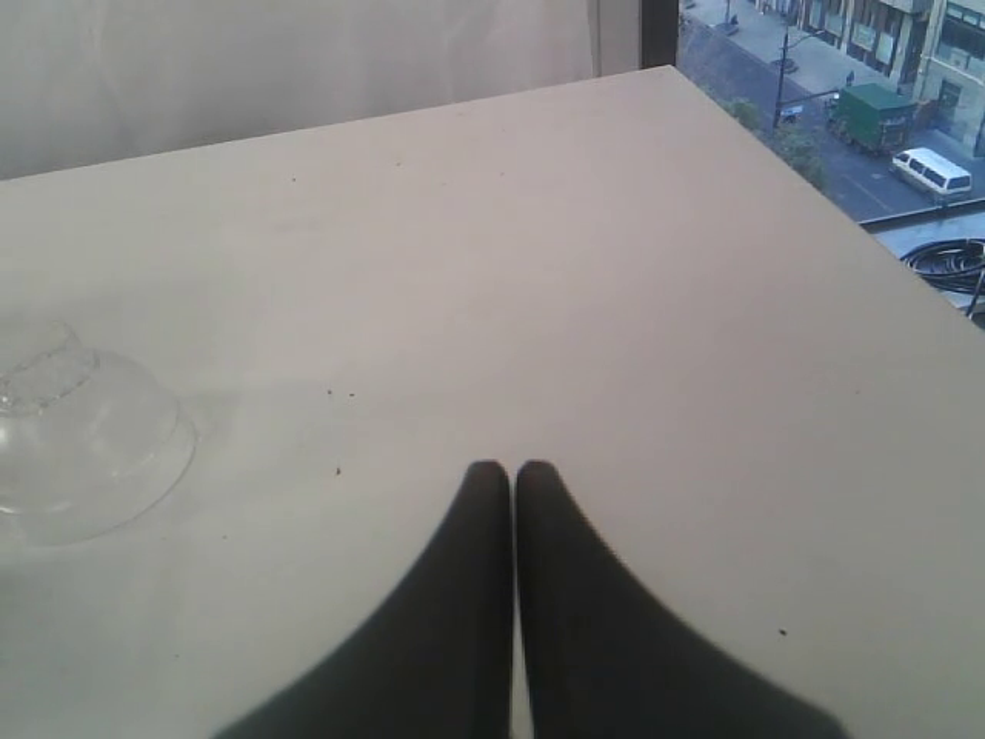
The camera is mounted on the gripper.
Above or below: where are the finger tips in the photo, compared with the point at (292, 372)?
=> Below
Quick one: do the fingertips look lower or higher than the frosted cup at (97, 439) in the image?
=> Lower
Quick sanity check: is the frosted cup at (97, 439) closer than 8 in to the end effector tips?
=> No
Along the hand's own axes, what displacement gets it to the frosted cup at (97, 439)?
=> 6.9 in to the left / 3.5 in down / 8.2 in forward
